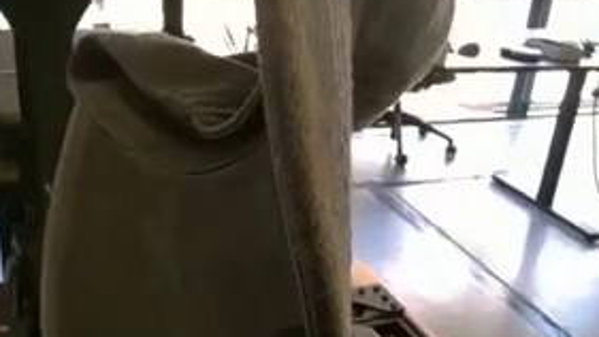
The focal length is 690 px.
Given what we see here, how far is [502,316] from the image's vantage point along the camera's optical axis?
8.363 ft

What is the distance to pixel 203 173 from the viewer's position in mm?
141

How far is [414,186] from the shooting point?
3.66 m

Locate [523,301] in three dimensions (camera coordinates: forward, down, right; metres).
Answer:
(2.661, 0.516, 0.858)

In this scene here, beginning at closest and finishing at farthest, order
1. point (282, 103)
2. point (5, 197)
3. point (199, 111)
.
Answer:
1. point (282, 103)
2. point (199, 111)
3. point (5, 197)

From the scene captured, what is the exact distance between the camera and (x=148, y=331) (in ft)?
0.48

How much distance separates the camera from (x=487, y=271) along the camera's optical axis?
9.401 feet

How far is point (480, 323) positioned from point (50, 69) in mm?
2223

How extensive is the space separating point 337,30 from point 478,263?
2.94 m

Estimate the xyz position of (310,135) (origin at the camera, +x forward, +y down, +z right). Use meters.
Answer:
(0.099, -0.004, 0.001)

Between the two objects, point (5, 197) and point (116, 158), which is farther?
point (5, 197)

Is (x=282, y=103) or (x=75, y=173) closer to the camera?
(x=282, y=103)

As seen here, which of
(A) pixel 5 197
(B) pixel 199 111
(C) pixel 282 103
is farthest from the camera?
(A) pixel 5 197

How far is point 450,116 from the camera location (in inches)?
179.13

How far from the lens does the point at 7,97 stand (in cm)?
105.5

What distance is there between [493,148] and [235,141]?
4292mm

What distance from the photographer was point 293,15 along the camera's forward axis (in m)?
0.10

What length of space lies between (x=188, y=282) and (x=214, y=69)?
0.04 m

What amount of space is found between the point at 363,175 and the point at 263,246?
3.64m

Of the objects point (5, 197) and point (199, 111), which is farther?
point (5, 197)

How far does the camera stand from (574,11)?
482.6cm

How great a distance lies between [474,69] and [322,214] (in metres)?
2.97

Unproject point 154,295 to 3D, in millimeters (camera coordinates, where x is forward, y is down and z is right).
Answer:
(147, 28, -32)
